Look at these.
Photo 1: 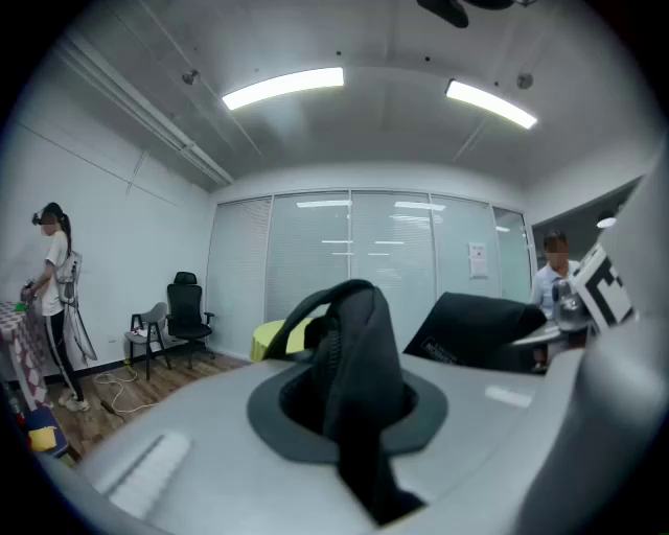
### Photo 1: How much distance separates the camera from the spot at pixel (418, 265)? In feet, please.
6.1

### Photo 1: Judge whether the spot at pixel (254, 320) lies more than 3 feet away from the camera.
Yes

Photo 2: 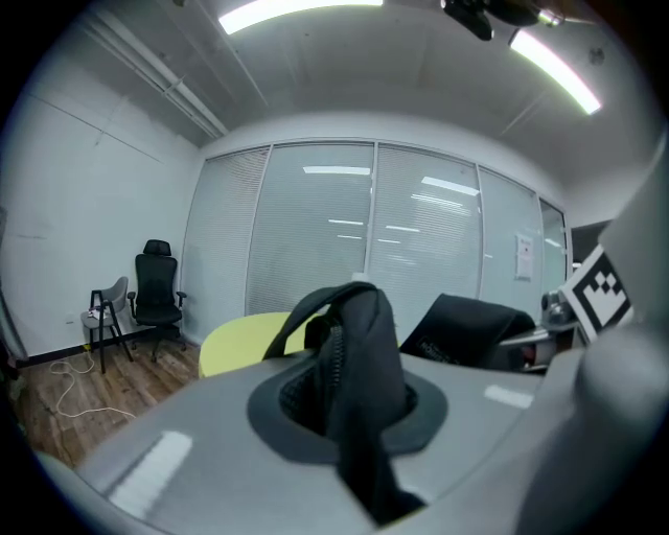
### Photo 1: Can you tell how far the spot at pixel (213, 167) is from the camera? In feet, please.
5.9

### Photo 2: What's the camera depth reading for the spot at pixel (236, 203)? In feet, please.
4.8

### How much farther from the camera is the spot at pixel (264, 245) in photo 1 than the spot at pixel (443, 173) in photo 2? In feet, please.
2.7

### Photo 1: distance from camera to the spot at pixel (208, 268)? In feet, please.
7.0

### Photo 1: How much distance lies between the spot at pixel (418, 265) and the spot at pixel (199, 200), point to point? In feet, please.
11.5

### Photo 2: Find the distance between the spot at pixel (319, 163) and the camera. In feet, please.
4.5

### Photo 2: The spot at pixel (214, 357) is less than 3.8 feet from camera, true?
Yes

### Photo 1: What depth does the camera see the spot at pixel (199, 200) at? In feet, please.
6.7

